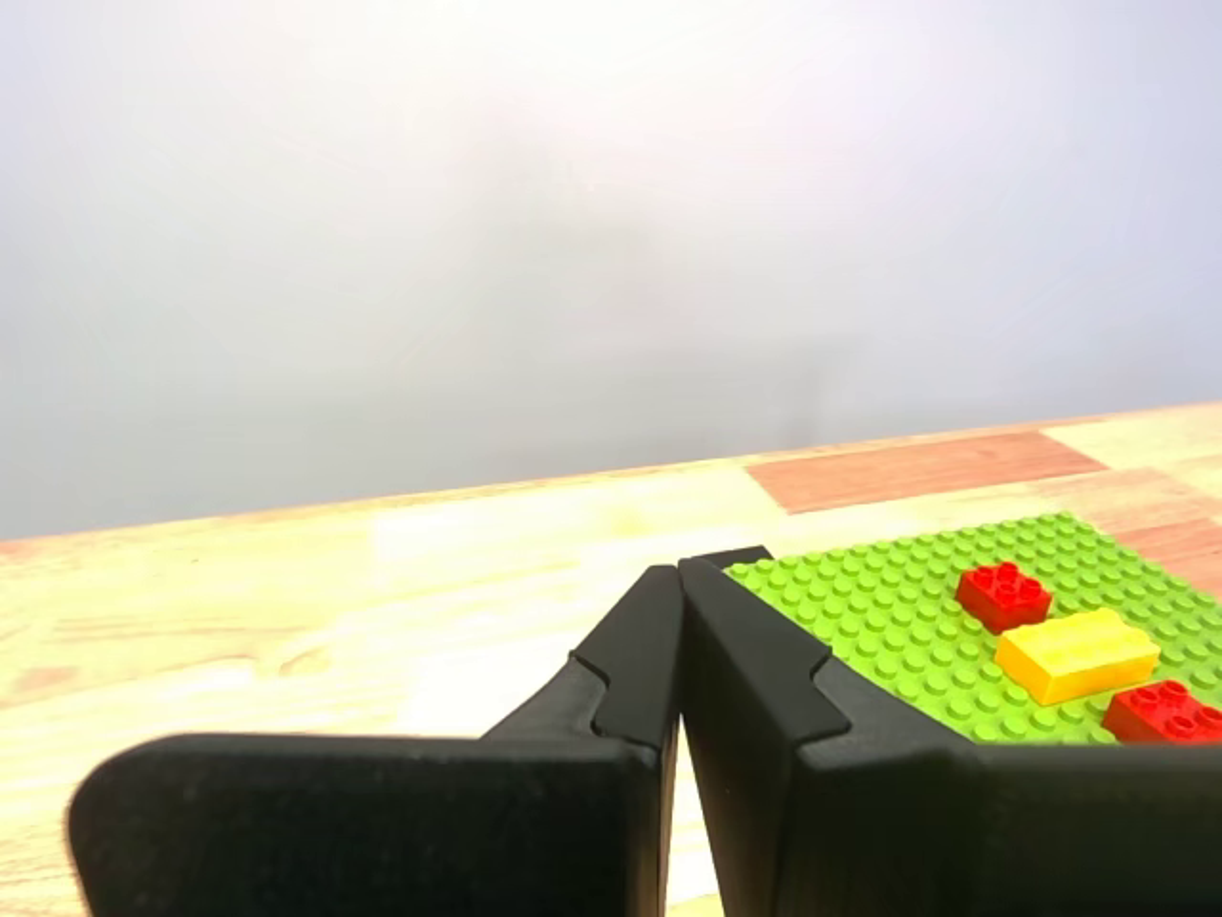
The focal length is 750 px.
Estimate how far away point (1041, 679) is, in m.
0.337
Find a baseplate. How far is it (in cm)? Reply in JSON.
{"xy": [875, 600], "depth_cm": 40.7}
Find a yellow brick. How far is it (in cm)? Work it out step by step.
Position in the image: (1083, 654)
Opposite edges: (1006, 672), (1147, 638)
Apparent size = √((1147 − 1006)² + (672 − 638)²) = 145 px
Actual size ≈ 6.7 cm
Depth = focal length × actual size / apparent size = 750 × 6.7 / 145 = 34.7 cm
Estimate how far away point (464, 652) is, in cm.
36.4
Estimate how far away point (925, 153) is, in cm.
108.0
